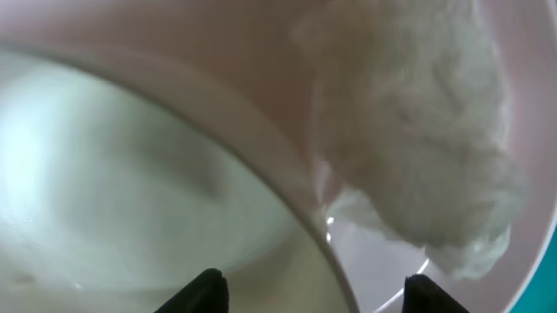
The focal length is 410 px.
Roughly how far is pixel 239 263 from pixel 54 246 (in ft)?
0.18

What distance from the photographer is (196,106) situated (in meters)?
0.10

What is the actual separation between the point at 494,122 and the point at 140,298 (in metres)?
0.12

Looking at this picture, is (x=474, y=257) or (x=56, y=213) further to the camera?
(x=56, y=213)

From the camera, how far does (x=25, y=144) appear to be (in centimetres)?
11.6

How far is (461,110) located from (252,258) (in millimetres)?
76

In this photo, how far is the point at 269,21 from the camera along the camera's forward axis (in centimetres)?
9.1

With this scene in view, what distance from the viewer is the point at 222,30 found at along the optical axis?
3.75 inches

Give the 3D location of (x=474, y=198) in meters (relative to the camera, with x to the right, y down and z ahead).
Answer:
(0.039, 0.009, 0.078)

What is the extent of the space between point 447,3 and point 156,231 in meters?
0.10

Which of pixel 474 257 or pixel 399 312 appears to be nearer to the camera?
pixel 474 257

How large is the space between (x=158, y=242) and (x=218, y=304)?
0.04 meters

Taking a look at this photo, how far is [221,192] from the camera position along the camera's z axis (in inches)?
4.57

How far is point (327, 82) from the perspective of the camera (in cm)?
8.9

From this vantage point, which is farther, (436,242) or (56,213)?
(56,213)

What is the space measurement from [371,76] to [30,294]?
0.12 meters

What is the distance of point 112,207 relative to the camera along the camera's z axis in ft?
0.40

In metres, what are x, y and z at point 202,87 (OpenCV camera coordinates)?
(-0.019, -0.017, 0.104)

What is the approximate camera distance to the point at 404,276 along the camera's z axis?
0.391ft

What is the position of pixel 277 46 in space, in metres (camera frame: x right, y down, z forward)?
(0.000, -0.025, 0.093)

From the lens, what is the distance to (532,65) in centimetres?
7.6
